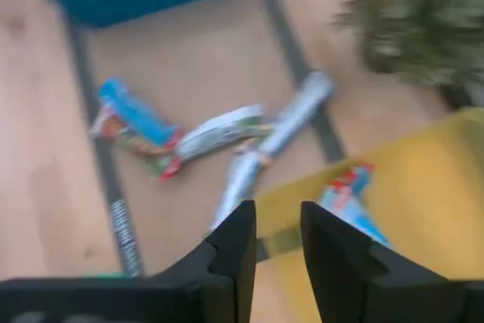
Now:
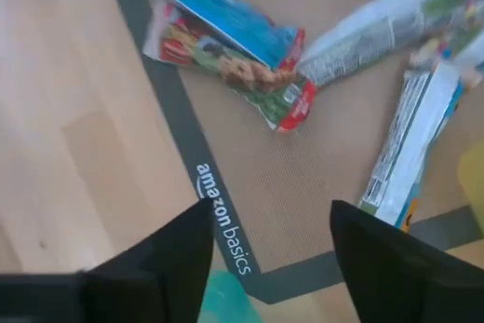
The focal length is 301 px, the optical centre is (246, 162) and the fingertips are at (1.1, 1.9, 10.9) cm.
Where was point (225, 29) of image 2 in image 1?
[136, 124]
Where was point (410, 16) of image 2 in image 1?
[232, 127]
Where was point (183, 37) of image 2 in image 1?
[114, 126]
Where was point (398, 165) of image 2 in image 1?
[223, 204]
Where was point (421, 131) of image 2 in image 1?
[235, 187]
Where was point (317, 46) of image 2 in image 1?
[186, 137]
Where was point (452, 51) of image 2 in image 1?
[256, 146]
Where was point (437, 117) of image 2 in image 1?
[244, 180]
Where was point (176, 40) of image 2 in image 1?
[110, 127]
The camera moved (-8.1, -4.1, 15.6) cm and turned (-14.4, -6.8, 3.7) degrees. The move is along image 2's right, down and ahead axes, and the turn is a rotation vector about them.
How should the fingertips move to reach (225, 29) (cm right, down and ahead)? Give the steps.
Same point in image 1: (136, 124)
Lens distortion: small
Corrected for the turn = (136, 124) rotated by (14.4, 6.8, -3.7) degrees = (165, 52)
Disparity in x = 165 − 225 = -60 px
Pixels from centre = 165 − 246 = -81 px
Depth = (focal length × move right − pixels from centre × move ahead) ÷ disparity = (301 × (-8.1) − (-81) × 15.6) ÷ (-60) = (-2438.1 − (-1263.6)) ÷ (-60) = -1174.5 ÷ (-60) = 19.6 cm
Right of the camera = (x − centre x) × depth ÷ focal length = (225 − 246) × 19.6 ÷ 301 = -1.4 cm
Down from the camera = (y − centre y) × depth ÷ focal length = (29 − 162) × 19.6 ÷ 301 = -8.7 cm
From the fingertips = (right, down, depth) − fingertips = (-1.4, -8.7, 19.6) − (1.1, 1.9, 10.9) = (-2.5, -10.6, 8.7) cm
Between the fingers? no
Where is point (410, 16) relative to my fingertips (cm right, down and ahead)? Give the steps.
Same point in image 1: (232, 127)
Lens distortion: small
Corrected for the turn = (232, 127) rotated by (14.4, 6.8, -3.7) degrees = (263, 46)
Disparity in x = 263 − 410 = -147 px
Pixels from centre = 263 − 246 = 17 px
Depth = (focal length × move right − pixels from centre × move ahead) ÷ disparity = (301 × (-8.1) − 17 × 15.6) ÷ (-147) = (-2438.1 − 265.2) ÷ (-147) = -2703.3 ÷ (-147) = 18.4 cm
Right of the camera ≈ 10.2 cm
Down from the camera ≈ -9.1 cm
From the fingertips = (right, down, depth) − fingertips = (10.2, -9.1, 18.4) − (1.1, 1.9, 10.9) = (9.1, -11.0, 7.5) cm
Between the fingers? no
